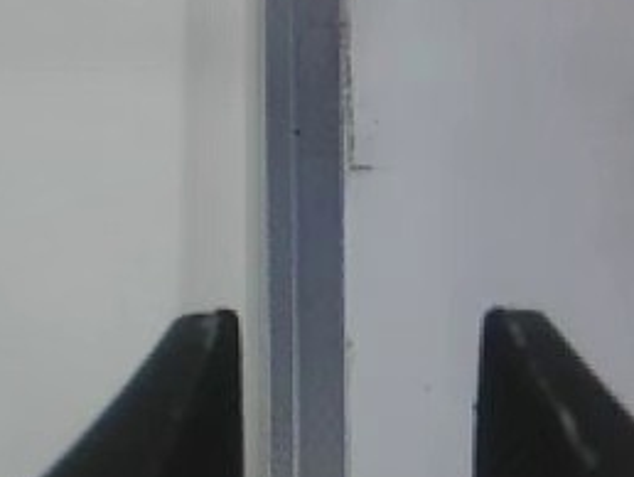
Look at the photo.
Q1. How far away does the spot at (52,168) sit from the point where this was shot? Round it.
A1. ~25 centimetres.

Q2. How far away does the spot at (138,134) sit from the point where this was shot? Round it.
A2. ~25 centimetres.

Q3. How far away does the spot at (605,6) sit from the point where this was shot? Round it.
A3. ~26 centimetres.

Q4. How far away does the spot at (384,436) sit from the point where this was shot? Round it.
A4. ~25 centimetres.

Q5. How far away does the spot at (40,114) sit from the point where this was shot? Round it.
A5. ~25 centimetres.

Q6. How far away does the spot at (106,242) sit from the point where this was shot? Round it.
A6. ~25 centimetres.

